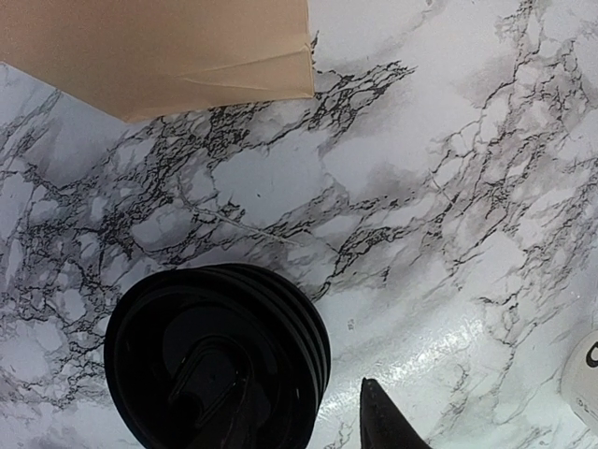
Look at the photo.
In this picture, how far from the camera is the brown paper bag at pixel (x=160, y=51)?
9.0 centimetres
How far into the scene is the spot at pixel (x=443, y=216), counting from the camera?
15.6 centimetres
the depth at the spot at pixel (x=114, y=92)?
11.5 centimetres
what depth is the spot at pixel (x=483, y=370) at
15.7 centimetres
What's the camera's distance to the spot at pixel (x=371, y=18)?
15.4 centimetres
